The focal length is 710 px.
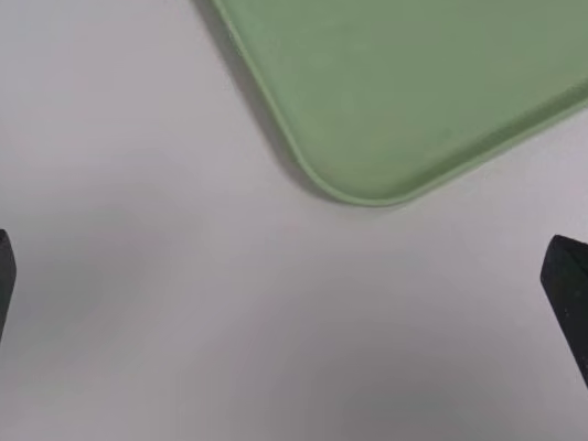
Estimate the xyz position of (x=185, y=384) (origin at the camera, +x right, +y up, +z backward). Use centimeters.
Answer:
(-4.7, -7.0, -29.9)

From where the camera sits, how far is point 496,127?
295mm

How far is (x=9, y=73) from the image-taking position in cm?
29.4

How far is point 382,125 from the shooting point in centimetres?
29.4

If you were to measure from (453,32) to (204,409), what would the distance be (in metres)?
0.18

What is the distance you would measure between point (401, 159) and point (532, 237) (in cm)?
6.2

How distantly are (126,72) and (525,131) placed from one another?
0.16 m

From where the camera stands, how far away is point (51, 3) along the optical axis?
0.963ft

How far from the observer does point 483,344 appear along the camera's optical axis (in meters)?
0.30

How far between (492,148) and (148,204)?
0.14 m

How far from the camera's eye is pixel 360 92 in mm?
294

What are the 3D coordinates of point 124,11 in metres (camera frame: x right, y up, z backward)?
(-0.070, 0.085, -0.294)

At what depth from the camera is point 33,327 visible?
0.30m

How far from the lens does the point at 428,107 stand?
29.4cm

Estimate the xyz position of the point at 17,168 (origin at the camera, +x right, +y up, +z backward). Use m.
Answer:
(-0.118, 0.022, -0.295)

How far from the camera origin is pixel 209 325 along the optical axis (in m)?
0.30

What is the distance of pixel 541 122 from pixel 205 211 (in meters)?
0.14

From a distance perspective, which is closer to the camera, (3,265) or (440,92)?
(3,265)

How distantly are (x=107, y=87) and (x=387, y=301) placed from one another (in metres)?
0.15

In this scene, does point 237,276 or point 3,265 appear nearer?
point 3,265

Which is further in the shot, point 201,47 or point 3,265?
point 201,47
